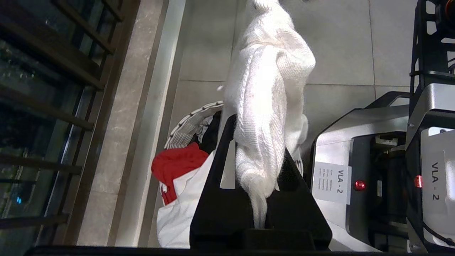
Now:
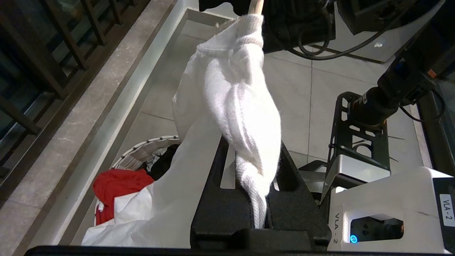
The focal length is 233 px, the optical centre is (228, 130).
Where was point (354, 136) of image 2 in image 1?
[449, 53]
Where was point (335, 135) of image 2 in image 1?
[418, 57]
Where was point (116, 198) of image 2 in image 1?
[174, 180]
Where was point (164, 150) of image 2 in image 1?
[210, 118]
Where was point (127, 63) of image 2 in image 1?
[150, 33]
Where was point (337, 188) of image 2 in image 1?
[431, 129]
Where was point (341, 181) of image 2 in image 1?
[435, 119]
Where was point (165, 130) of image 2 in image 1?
[209, 93]
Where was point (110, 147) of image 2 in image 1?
[161, 123]
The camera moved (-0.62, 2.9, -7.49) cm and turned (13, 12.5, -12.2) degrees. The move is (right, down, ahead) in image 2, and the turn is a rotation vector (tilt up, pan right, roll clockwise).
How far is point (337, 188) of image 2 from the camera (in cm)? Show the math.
Match in image 1: (431, 129)
Lens distortion: small
With the camera's turn undone = (431, 129) rotated by (-13, -12.5, 12.2) degrees = (352, 213)
Disparity in y = 213 - 188 = 25 px
Pixels from centre = 213 - 130 = 83 px
Depth = (focal length * move down - pixels from centre * move ahead) / disparity = (233 * 2.9 - 83 * (-7.49)) / 25 = (675.7 - (-621.67)) / 25 = 1297.37 / 25 = 51.9 cm
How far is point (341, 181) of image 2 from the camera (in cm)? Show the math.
Match in image 1: (435, 119)
Lens distortion: small
With the camera's turn undone = (435, 119) rotated by (-13, -12.5, 12.2) degrees = (356, 204)
Disparity in y = 204 - 181 = 23 px
Pixels from centre = 204 - 130 = 74 px
Depth = (focal length * move down - pixels from centre * move ahead) / disparity = (233 * 2.9 - 74 * (-7.49)) / 23 = (675.7 - (-554.26)) / 23 = 1229.96 / 23 = 53.5 cm
